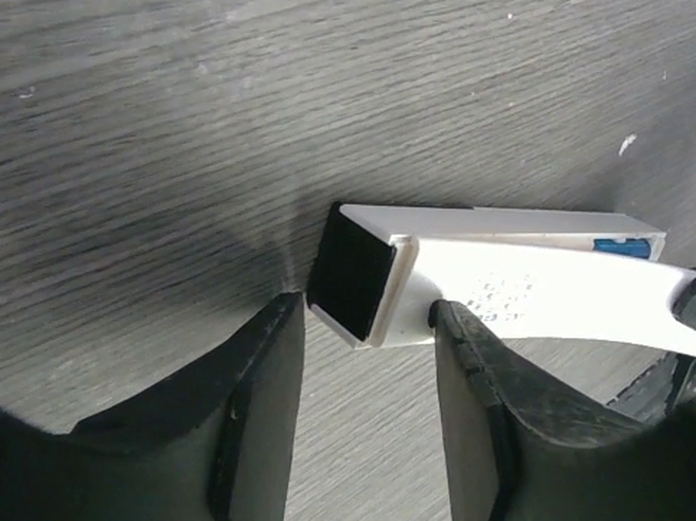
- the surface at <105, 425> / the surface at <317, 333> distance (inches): 4
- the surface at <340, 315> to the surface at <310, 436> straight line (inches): 2
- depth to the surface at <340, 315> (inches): 6
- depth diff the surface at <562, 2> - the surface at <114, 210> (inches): 2
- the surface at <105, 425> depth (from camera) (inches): 3
